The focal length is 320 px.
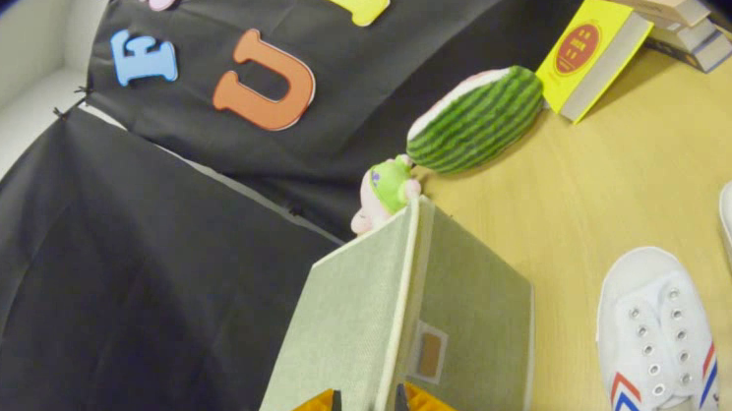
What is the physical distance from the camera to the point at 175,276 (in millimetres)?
836

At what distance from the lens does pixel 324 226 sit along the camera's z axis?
1127 millimetres

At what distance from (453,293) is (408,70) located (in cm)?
65.2

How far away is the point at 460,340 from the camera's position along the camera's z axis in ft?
0.63

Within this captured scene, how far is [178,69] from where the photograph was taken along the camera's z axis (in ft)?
2.49

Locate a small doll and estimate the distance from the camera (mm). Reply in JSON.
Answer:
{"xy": [386, 191], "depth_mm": 644}

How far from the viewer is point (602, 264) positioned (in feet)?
0.80

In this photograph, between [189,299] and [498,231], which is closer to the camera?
[498,231]

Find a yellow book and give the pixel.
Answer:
[589, 56]

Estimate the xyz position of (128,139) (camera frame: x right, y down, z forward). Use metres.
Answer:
(-0.876, -0.339, 0.918)

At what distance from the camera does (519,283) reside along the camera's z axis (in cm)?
28.7

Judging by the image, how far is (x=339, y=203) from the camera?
103.1cm

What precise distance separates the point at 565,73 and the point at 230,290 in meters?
1.07

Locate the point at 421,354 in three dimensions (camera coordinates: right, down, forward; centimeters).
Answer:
(3.4, 9.9, 16.4)

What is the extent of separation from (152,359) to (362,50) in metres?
1.14

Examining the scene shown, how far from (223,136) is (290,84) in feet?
1.03

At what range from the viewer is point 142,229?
2.725 feet

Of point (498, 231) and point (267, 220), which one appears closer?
point (498, 231)

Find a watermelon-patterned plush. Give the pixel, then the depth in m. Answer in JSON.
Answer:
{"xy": [476, 119], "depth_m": 0.468}

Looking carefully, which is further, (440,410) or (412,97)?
(412,97)

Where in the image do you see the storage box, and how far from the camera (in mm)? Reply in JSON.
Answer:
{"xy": [481, 314], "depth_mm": 220}
